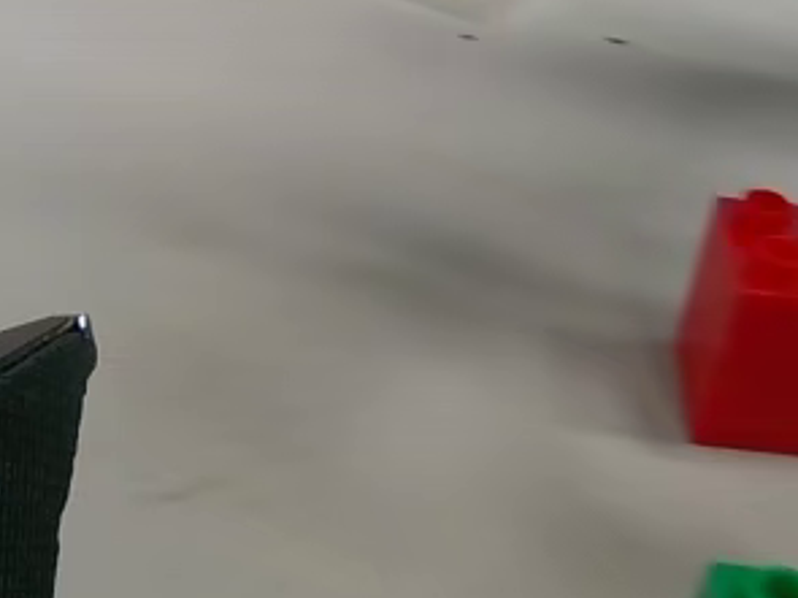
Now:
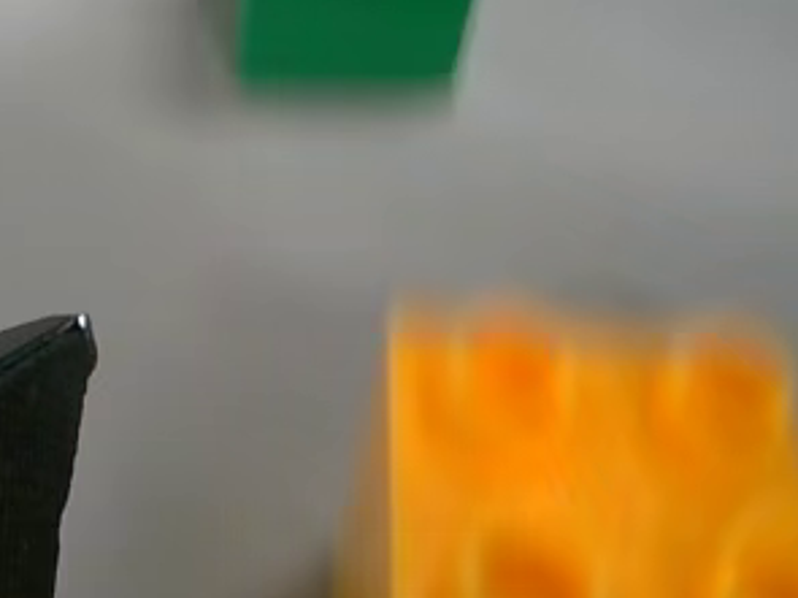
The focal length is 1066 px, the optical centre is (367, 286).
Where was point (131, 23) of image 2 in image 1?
out of view
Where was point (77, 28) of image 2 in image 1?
out of view
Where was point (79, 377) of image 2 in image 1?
on the gripper
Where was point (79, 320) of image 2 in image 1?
on the gripper
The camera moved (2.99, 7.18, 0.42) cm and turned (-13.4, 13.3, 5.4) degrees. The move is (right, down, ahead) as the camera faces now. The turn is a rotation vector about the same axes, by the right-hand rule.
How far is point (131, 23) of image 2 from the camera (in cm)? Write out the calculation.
Same point in image 1: out of view, so can't triangulate
Estimated depth ~ 15.6 cm
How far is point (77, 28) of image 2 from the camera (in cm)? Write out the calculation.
Same point in image 1: out of view, so can't triangulate
Estimated depth ~ 15.4 cm
